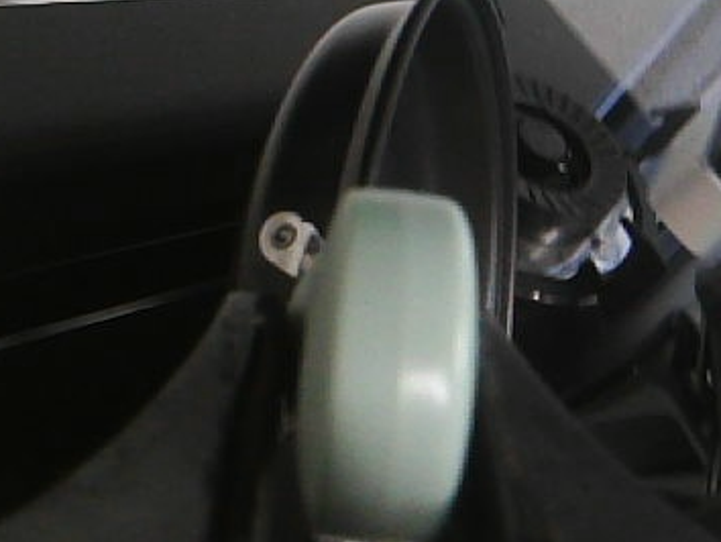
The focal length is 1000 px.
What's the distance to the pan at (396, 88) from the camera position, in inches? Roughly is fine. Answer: 7
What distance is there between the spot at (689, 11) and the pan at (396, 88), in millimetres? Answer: 720
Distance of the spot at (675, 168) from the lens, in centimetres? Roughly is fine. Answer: 31
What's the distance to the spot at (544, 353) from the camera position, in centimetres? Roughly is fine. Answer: 51
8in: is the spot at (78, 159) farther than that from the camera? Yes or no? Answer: yes
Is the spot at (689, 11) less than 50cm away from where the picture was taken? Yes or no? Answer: no
